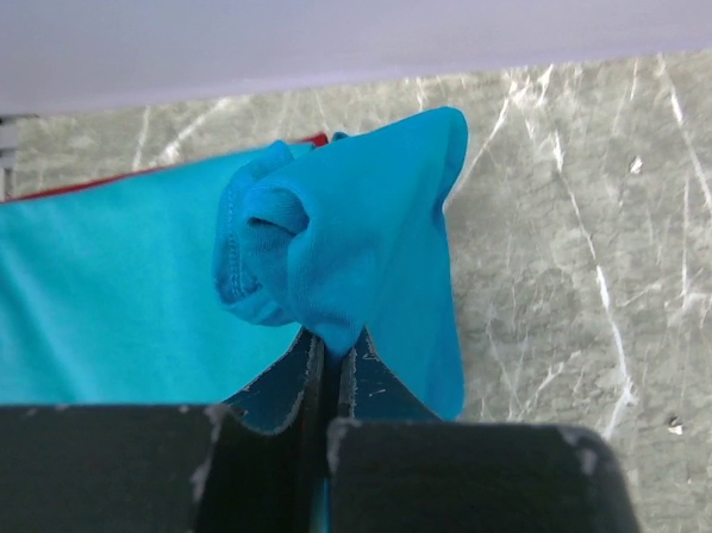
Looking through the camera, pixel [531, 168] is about 14 inches away.
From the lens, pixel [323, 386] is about 4 inches away.
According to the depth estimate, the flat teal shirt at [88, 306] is 12 inches from the camera.
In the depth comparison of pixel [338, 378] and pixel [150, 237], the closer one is pixel [338, 378].
